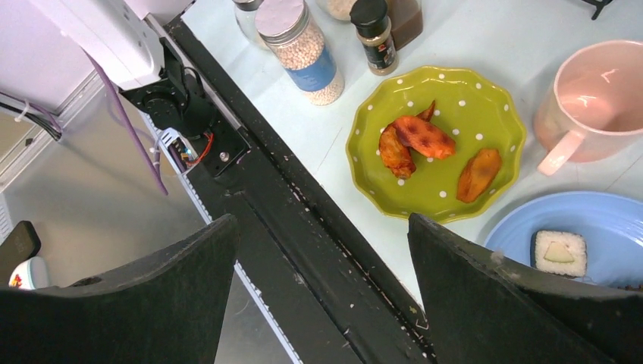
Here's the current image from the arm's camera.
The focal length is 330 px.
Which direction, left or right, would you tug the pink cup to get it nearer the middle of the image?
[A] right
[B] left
B
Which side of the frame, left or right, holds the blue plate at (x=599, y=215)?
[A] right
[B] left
A
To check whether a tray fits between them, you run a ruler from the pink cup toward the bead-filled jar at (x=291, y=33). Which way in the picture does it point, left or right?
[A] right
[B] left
B
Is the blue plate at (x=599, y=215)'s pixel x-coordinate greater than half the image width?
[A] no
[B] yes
B
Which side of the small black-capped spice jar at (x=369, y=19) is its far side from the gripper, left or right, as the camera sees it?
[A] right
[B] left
A
